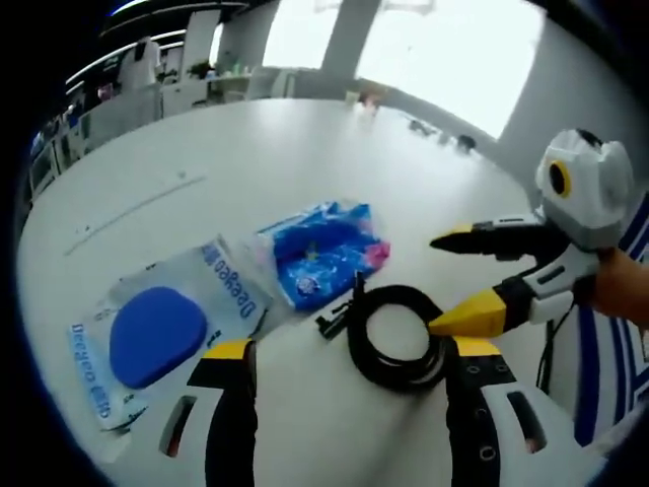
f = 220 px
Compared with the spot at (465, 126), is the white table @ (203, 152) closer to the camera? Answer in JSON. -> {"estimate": true}
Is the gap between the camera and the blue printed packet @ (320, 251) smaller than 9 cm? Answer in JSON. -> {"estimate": false}
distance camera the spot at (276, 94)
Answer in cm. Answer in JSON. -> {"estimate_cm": 208.8}
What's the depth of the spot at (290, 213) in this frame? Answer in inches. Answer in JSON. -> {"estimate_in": 10.2}
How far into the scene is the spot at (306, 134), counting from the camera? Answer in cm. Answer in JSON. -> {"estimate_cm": 47.1}
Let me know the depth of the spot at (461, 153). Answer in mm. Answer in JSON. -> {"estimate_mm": 892}
